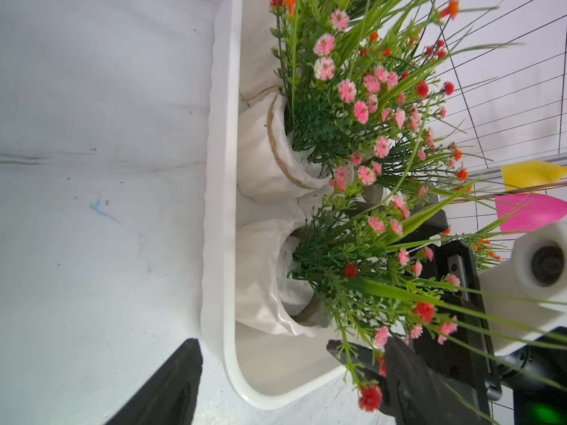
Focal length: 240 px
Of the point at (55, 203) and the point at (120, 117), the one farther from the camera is the point at (120, 117).
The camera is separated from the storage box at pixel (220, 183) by 156 millimeters.
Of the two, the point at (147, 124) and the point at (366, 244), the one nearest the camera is the point at (366, 244).
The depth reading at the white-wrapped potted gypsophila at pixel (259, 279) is 163 millimeters.
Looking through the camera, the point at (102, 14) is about 177 millimeters away.
